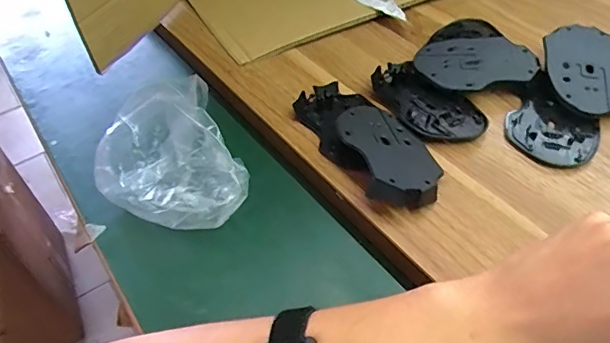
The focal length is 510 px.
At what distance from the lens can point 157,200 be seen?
0.415 m

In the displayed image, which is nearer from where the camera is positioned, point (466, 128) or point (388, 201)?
point (388, 201)

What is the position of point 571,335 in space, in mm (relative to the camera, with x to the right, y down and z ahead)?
(111, 68, 211)

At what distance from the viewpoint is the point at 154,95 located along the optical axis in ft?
1.442

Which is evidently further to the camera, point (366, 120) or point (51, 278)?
point (51, 278)

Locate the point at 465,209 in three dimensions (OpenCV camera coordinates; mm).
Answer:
(124, 29, 393)

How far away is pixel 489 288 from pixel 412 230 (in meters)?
0.130

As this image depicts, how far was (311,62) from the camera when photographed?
53.6 cm

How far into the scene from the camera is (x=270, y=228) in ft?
1.386

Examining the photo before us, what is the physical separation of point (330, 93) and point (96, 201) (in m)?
0.237

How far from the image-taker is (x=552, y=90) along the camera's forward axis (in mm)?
467

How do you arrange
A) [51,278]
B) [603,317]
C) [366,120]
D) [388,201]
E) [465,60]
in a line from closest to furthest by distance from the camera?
[603,317]
[388,201]
[366,120]
[465,60]
[51,278]

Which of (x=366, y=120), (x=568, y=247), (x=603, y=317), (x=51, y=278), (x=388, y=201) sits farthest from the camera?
(x=51, y=278)

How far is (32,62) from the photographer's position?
24.35 inches

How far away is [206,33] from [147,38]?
7.5 cm

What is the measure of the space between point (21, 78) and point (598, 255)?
0.633 metres

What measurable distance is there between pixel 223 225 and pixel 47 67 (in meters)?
0.348

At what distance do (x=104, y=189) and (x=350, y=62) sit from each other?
0.276 m

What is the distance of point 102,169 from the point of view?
45.4cm

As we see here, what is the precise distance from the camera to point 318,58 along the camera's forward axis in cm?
54.2

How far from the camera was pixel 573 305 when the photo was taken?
0.212m

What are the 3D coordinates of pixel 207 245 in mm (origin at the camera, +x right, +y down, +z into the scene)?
(-79, 60, 414)

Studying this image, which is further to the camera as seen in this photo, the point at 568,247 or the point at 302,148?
the point at 302,148
